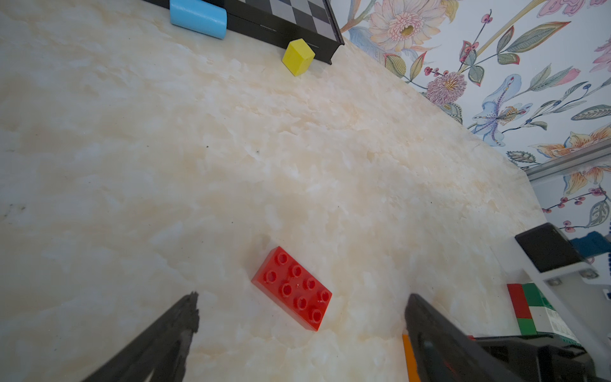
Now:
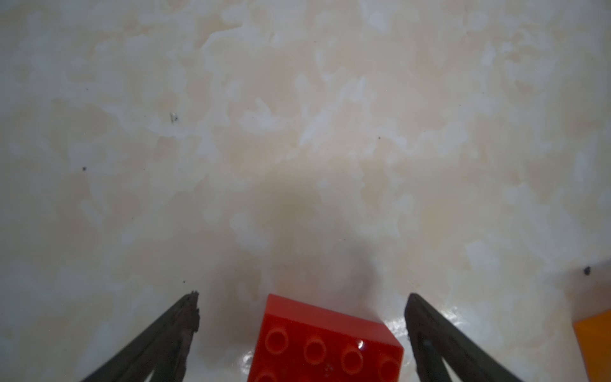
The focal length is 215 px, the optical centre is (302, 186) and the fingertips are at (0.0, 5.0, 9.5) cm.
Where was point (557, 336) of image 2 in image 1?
[395, 338]
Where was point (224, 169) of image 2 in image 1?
[271, 182]
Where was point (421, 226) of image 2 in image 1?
[347, 253]
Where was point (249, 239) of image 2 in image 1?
[271, 219]
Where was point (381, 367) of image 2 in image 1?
[322, 294]
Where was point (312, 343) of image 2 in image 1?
[297, 267]
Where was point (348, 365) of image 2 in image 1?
[309, 285]
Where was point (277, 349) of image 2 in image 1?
[282, 262]
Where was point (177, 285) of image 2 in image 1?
[227, 222]
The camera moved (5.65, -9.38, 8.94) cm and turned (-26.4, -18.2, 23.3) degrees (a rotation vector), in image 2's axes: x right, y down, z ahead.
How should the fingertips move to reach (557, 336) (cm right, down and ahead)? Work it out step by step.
Match in image 1: (395, 338)
Lens distortion: small
With the camera's turn undone = (395, 338) rotated by (26.4, 18.2, -23.3) degrees = (507, 177)
Parallax in y = 177 - 336 = -159 px
Pixels from centre = 177 - 186 = -9 px
Depth = (focal length × move down - pixels from centre × move ahead) / parallax = (215 × (-9.38) - (-9) × 8.94) / (-159) = (-2016.7 - (-80.46)) / (-159) = -1936.24 / (-159) = 12.2 cm
Right of the camera ≈ 14.5 cm
Down from the camera ≈ 8.0 cm
From the fingertips = (right, down, depth) - fingertips = (14.5, 8.0, 12.2) - (0.0, 5.0, 9.5) = (14.5, 3.0, 2.7) cm
Would the fingertips close on that exact spot? no
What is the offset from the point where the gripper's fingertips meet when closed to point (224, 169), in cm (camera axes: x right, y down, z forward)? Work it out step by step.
Match in image 1: (271, 182)
Lens distortion: small
With the camera's turn undone = (271, 182) rotated by (26.4, 18.2, -23.3) degrees = (318, 76)
Parallax in x = 318 - 224 = 94 px
Pixels from centre = 318 - 302 = 16 px
Depth = (focal length × move right - pixels from centre × move ahead) / parallax = (215 × 5.65 - 16 × 8.94) / 94 = (1214.75 - 143.04) / 94 = 1071.71 / 94 = 11.4 cm
Right of the camera = (x - centre x) × depth / focal length = (224 - 302) × 11.4 / 215 = -4.1 cm
Down from the camera = (y - centre y) × depth / focal length = (169 - 186) × 11.4 / 215 = -0.9 cm
From the fingertips = (right, down, depth) - fingertips = (-4.1, -0.9, 11.4) - (0.0, 5.0, 9.5) = (-4.1, -5.9, 1.9) cm
Would the fingertips close on that exact spot? no
